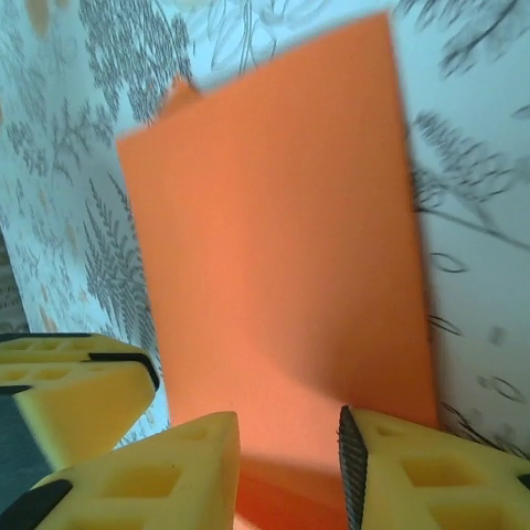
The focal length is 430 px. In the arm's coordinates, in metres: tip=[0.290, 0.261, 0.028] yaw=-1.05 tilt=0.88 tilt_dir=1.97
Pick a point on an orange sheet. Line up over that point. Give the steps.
Orange sheet: at (269, 188)
Where the gripper would land: (335, 403)
Error right in the picture ~ -0.022 m
Error up in the picture ~ 0.047 m
Picture right, in the arm's axes = (cos(yaw), sin(yaw)) = (cos(-1.05), sin(-1.05)) = (0.498, -0.867)
Picture up, in the arm's axes = (-sin(yaw), cos(yaw)) = (0.867, 0.498)
Move = error right * picture right + error up * picture up = -0.022 * (0.498, -0.867) + 0.047 * (0.867, 0.498) = (0.030, 0.042) m
Goal = tip + move = (0.290, 0.261) + (0.030, 0.042) = (0.320, 0.303) m
Length of the move = sqrt(0.030**2 + 0.042**2) = 0.052 m
Lined up before moving (within 0.02 m)? 0.052 >= 0.02, so no
